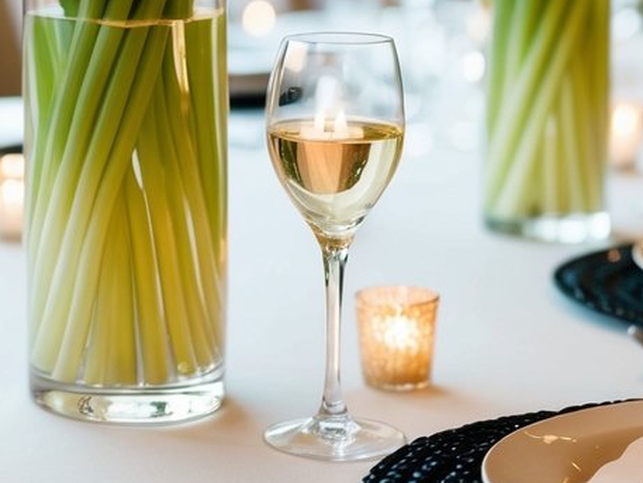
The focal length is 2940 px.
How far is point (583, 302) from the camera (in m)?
1.759
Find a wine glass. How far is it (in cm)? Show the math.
Pixel: (334, 195)
Endpoints: (334, 458), (336, 34)
Size in pixels = sqrt((336 - 334)^2 + (458 - 34)^2) = 424 px
True size ≈ 21.8 cm
Distance = focal length * true size / size in pixels = 2940 * 21.8 / 424 = 151.2 cm
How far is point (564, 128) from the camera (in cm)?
196.9
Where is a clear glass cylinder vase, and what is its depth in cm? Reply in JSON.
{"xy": [127, 140], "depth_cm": 156.9}
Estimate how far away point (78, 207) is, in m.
1.570
